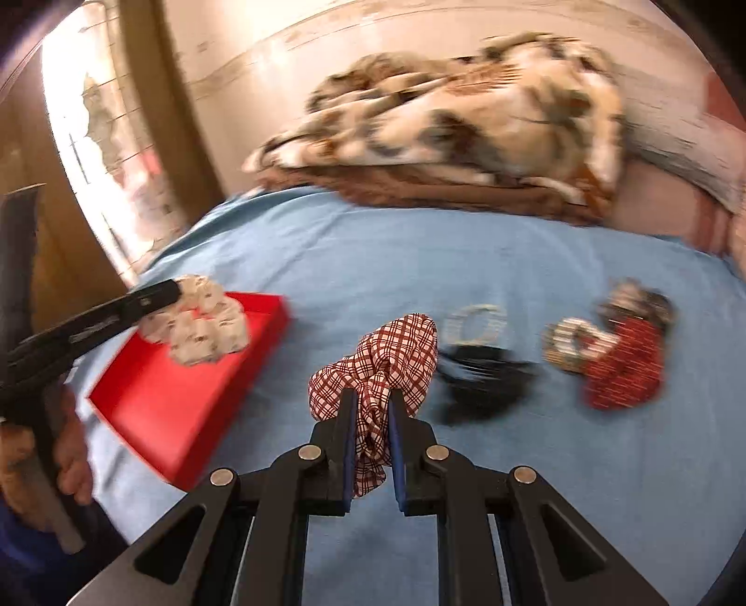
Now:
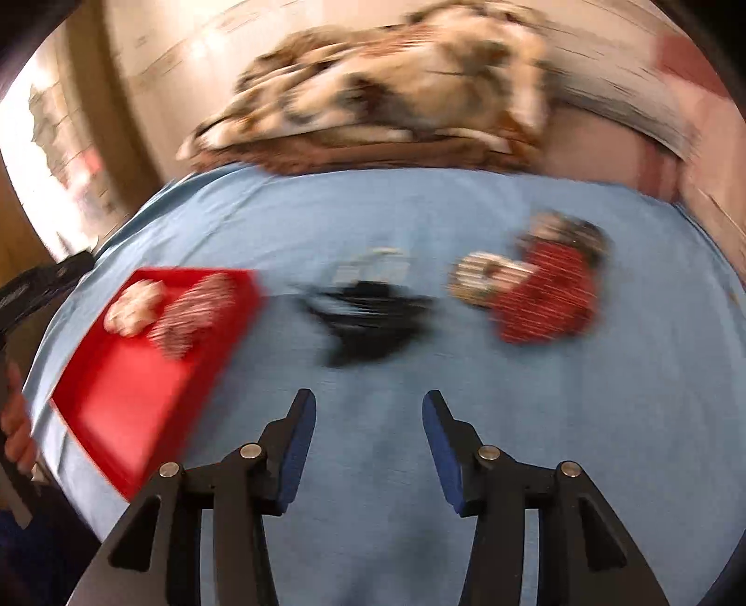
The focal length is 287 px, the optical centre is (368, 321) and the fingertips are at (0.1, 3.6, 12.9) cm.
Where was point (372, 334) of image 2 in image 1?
[484, 396]
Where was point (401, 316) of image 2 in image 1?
[511, 381]
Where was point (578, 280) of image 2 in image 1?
[652, 353]
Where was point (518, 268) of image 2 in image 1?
[604, 338]
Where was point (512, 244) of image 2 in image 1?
[595, 309]
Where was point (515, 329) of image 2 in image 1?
[600, 397]
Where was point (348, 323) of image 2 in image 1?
[466, 386]
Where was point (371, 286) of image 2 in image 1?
[482, 349]
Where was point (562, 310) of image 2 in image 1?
[638, 381]
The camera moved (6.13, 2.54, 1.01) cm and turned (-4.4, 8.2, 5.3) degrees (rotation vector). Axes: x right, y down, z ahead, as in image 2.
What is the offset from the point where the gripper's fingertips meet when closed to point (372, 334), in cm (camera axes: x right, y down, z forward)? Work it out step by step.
Match in image 1: (484, 396)
Lens distortion: too large to triangulate
Depth ≈ 21.4 cm
Right of the camera = (x - centre x) · depth / focal length = (372 - 368) · 21.4 / 287 = 0.3 cm
Down from the camera = (y - centre y) · depth / focal length = (334 - 321) · 21.4 / 287 = 1.0 cm
From the fingertips = (right, down, depth) - fingertips = (0.3, 1.0, 21.4) - (0.1, 3.6, 12.9) = (0.2, -2.6, 8.5) cm
Is that point where the fingertips would close? no
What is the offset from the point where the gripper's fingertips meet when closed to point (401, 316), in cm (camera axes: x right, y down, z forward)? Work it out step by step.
Match in image 1: (511, 381)
Lens distortion: too large to triangulate
Depth ≈ 21.0 cm
Right of the camera = (x - centre x) · depth / focal length = (401 - 368) · 21.0 / 287 = 2.4 cm
Down from the camera = (y - centre y) · depth / focal length = (316 - 321) · 21.0 / 287 = -0.4 cm
From the fingertips = (right, down, depth) - fingertips = (2.4, -0.4, 21.0) - (0.1, 3.6, 12.9) = (2.3, -4.0, 8.1) cm
Is that point where the fingertips would close? no
